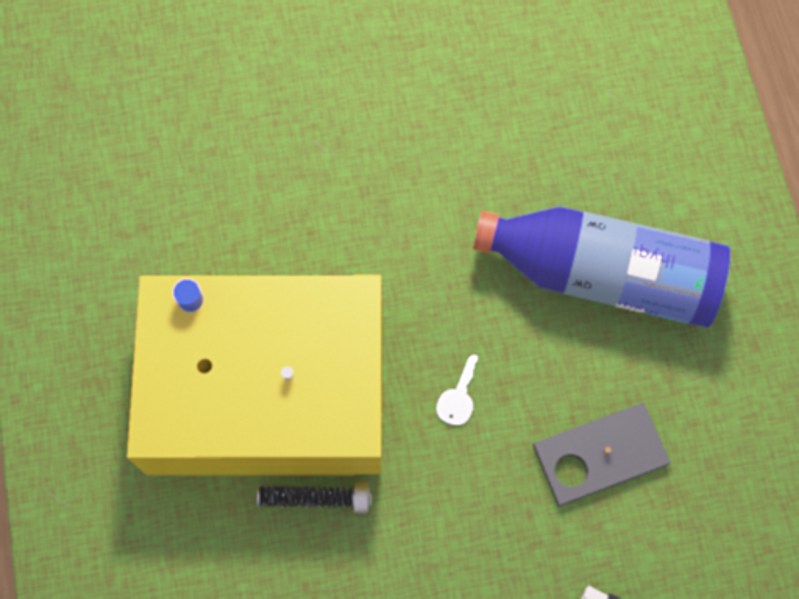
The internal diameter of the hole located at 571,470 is 2.4 cm.
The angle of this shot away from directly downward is 19 deg.
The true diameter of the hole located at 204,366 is 1.1 cm.
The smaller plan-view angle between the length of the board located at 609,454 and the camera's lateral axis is 20 deg.
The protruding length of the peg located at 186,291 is 1.8 cm.
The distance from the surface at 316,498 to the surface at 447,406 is 11.9 cm.
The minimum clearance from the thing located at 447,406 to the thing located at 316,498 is 7.2 cm.
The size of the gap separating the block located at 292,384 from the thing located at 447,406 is 4.1 cm.
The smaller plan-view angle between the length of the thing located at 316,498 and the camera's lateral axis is 1 deg.
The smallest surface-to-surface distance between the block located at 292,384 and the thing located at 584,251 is 7.7 cm.
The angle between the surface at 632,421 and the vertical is 90 deg.
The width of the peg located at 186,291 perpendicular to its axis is 1.8 cm.
